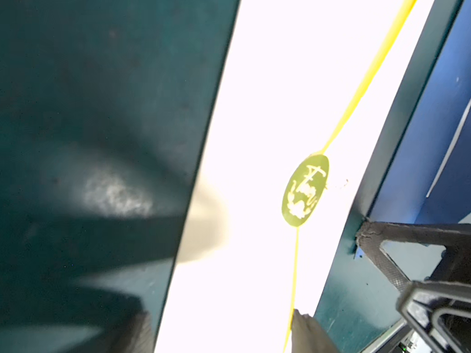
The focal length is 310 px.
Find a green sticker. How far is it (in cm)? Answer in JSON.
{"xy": [306, 184], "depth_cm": 13.0}
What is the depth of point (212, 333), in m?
0.12
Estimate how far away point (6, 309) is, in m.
0.07
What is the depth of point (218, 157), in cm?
9.0
